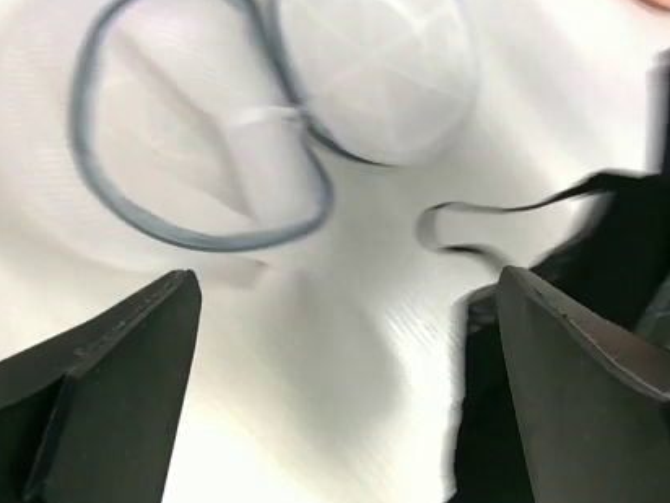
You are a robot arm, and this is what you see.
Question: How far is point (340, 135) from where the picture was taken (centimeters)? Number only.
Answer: 41.7

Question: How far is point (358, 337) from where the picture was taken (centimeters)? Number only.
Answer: 41.1

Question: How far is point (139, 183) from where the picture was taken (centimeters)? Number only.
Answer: 37.4

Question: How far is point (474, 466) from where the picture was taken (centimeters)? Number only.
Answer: 24.5

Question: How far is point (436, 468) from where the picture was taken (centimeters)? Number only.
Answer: 41.9

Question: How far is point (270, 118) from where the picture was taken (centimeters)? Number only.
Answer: 40.7

